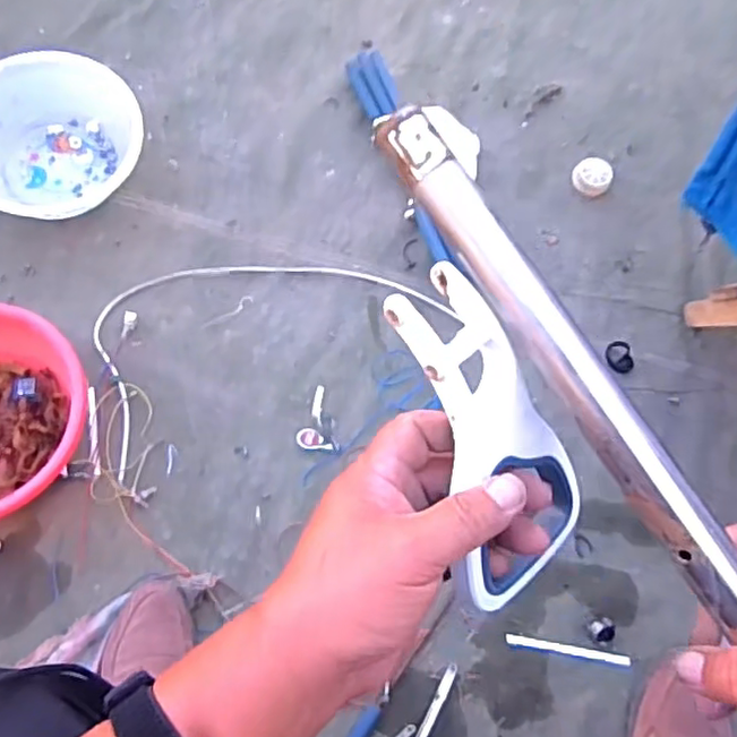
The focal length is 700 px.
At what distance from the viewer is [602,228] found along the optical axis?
1.026 meters

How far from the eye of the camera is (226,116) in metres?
1.028

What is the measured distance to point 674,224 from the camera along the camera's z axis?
41.41 inches

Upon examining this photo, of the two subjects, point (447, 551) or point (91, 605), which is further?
point (91, 605)

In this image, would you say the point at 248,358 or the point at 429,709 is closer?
the point at 429,709

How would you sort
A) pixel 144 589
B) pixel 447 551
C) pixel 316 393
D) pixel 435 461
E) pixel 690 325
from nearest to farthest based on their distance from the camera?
1. pixel 447 551
2. pixel 435 461
3. pixel 144 589
4. pixel 316 393
5. pixel 690 325

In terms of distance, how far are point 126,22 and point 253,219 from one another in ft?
1.208

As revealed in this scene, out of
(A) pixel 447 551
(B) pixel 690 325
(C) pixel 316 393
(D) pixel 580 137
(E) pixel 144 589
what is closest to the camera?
(A) pixel 447 551

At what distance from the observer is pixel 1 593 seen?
2.486ft

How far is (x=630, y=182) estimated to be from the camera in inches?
42.30

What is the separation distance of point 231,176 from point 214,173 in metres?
0.024

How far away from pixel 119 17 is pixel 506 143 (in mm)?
596

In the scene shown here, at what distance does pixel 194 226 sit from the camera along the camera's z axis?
3.112 feet

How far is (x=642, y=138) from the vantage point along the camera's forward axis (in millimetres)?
1107

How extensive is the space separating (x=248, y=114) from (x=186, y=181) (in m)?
0.150

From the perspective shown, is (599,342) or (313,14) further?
(313,14)

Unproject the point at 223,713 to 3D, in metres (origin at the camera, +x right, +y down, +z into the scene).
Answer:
(-0.058, 0.139, 0.269)

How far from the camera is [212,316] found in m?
0.912

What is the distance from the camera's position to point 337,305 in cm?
94.3

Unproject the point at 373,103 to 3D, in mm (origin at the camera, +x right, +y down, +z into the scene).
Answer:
(0, -369, 1021)

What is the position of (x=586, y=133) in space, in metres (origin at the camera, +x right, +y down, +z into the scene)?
(0.309, -0.338, 1.097)

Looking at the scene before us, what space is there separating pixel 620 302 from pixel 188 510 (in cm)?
61.5

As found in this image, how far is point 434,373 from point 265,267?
670 mm
